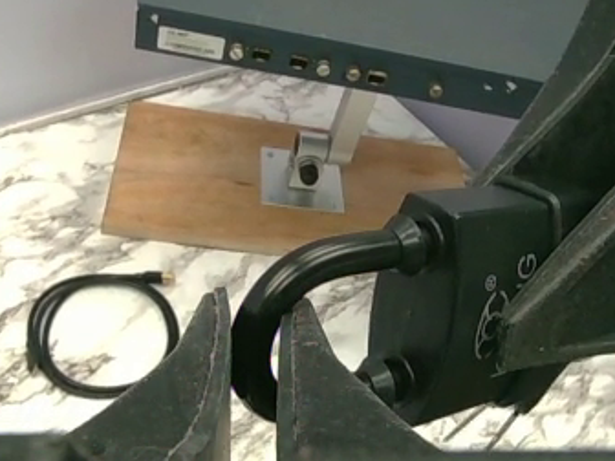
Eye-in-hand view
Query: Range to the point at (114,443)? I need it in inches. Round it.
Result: The point at (114,443) sits about 3 in away.
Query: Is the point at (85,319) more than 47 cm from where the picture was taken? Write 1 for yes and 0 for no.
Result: 1
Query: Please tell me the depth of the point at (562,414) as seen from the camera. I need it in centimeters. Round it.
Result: Roughly 74 cm from the viewpoint.
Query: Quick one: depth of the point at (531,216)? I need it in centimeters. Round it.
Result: The depth is 16 cm.
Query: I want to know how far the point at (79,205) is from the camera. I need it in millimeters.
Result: It's 783 mm away.
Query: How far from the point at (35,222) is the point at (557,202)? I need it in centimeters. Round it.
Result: That's roughly 68 cm.
